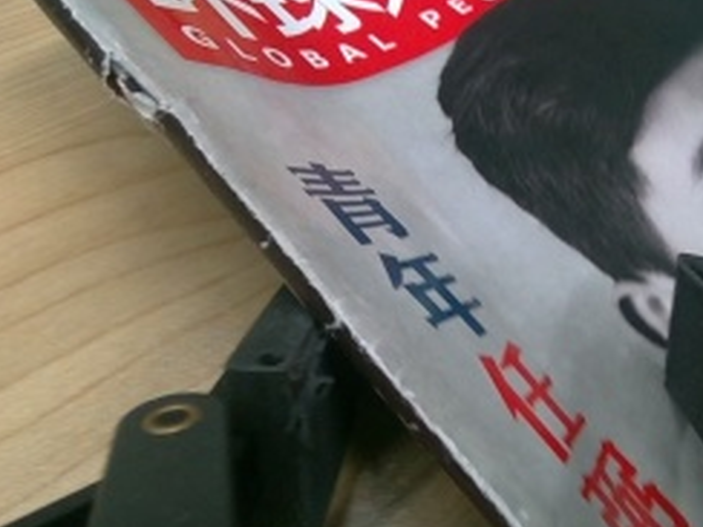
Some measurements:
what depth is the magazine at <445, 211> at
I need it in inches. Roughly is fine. 4 inches or so.
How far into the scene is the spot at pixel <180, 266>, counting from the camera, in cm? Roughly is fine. That's 12 centimeters.
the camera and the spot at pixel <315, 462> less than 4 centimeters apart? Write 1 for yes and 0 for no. 0
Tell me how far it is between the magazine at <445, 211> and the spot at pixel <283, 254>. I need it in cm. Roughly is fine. Looks like 4 centimeters.
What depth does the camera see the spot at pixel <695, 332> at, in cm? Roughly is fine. Depth: 8 centimeters.
